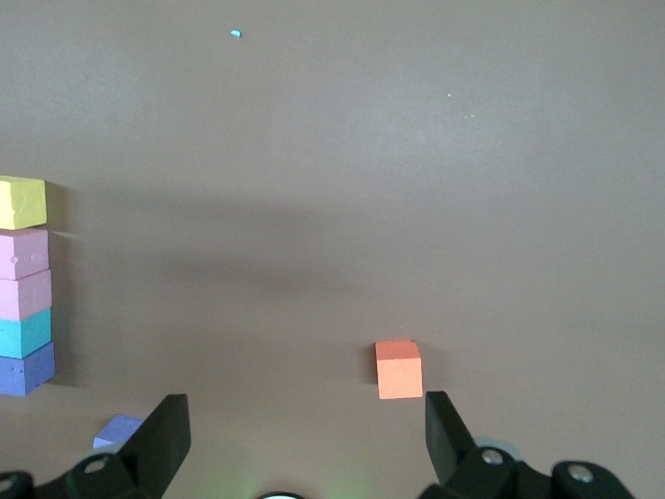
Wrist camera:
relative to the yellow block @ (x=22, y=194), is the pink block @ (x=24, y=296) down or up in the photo Down.
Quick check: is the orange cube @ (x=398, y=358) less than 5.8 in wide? Yes.
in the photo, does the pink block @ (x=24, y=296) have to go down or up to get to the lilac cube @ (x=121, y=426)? Down.
